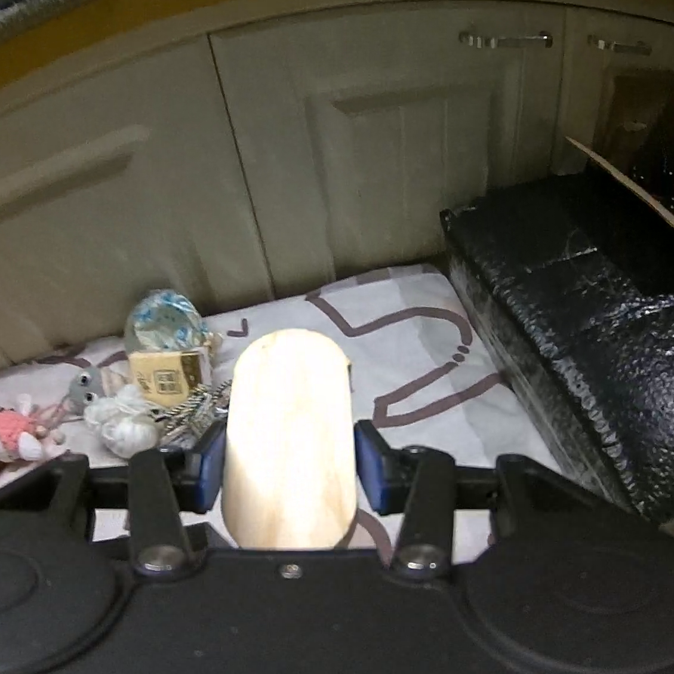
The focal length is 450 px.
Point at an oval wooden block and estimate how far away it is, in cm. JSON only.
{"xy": [291, 452], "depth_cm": 12.1}
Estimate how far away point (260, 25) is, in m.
0.286
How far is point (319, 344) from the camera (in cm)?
15.1
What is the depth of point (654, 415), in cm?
23.7
